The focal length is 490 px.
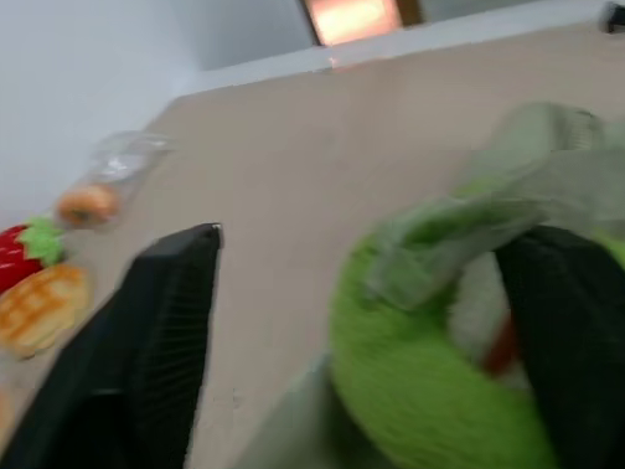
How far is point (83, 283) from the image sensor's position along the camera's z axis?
479mm

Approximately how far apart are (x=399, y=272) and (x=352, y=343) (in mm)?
18

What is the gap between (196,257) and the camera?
0.282ft

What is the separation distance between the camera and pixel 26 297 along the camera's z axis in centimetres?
45.3

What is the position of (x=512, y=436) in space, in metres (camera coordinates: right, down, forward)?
(0.033, 0.033, 0.082)

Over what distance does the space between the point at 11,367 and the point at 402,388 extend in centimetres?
41.9

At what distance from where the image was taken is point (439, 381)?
0.091 meters

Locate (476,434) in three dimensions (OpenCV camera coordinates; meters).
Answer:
(0.028, 0.034, 0.083)

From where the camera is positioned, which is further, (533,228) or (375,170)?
(375,170)

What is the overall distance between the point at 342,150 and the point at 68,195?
1.096 feet

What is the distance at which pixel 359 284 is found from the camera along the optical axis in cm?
10.4

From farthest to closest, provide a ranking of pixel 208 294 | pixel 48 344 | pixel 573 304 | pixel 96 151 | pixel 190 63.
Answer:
1. pixel 190 63
2. pixel 96 151
3. pixel 48 344
4. pixel 208 294
5. pixel 573 304

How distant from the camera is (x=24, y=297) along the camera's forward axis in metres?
0.454

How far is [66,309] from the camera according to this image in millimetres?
450

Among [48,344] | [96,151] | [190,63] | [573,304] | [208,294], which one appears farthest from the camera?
[190,63]

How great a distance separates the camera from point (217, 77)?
835 mm

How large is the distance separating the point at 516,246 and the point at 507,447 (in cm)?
3.4

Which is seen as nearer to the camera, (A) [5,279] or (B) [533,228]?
(B) [533,228]

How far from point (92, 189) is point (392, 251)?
551mm

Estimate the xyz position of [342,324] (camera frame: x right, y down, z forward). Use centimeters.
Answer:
(0.7, 1.9, 10.5)

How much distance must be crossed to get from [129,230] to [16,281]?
123 mm

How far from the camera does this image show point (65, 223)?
1.955 ft
